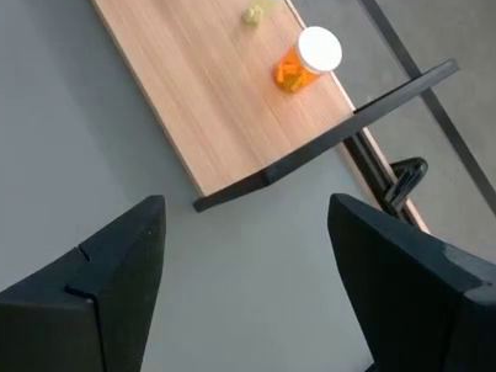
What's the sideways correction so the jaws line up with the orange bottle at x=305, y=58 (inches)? 2.7 inches to the right.
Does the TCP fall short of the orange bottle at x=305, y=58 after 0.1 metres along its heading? Yes
